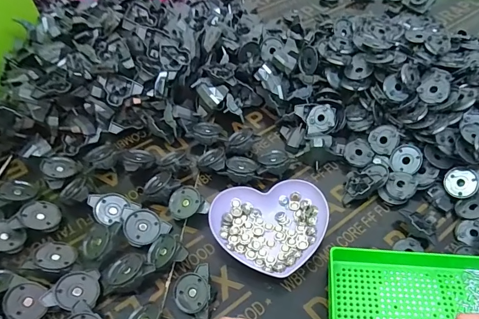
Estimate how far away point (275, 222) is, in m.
0.45
